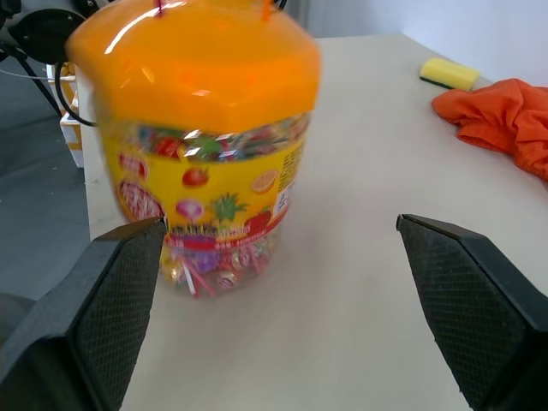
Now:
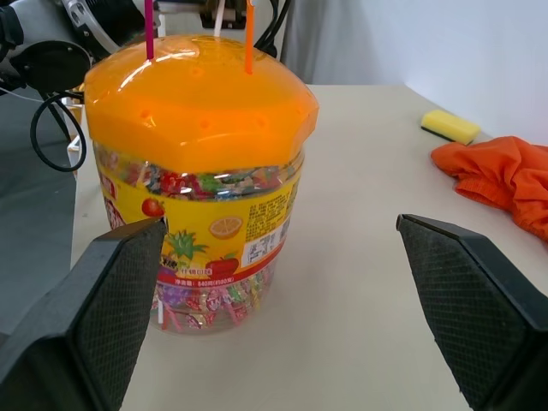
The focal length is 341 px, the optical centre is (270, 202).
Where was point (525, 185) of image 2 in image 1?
[526, 126]
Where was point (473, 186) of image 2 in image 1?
[474, 131]
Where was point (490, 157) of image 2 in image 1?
[491, 102]
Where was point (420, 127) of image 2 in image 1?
[419, 77]
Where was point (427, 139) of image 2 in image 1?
[427, 88]
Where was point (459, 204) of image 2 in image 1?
[461, 150]
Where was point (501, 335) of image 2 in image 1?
on the gripper
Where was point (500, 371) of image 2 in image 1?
on the gripper
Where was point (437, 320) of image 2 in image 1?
on the gripper
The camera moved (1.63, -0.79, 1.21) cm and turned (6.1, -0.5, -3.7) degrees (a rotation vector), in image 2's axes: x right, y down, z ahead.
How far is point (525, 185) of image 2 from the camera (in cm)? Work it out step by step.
Match in image 1: (526, 126)
Lens distortion: small
With the camera's turn undone = (526, 126) rotated by (-6.1, 0.5, 3.7) degrees = (530, 179)
Disparity in y = 179 − 185 = -6 px, too small to triangulate
Depth ≈ 46.2 cm
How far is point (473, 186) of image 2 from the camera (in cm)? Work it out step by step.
Match in image 1: (474, 131)
Lens distortion: small
With the camera's turn undone = (474, 131) rotated by (-6.1, 0.5, 3.7) degrees = (478, 181)
Disparity in x = 478 − 473 = 5 px, too small to triangulate
Depth ≈ 50.4 cm
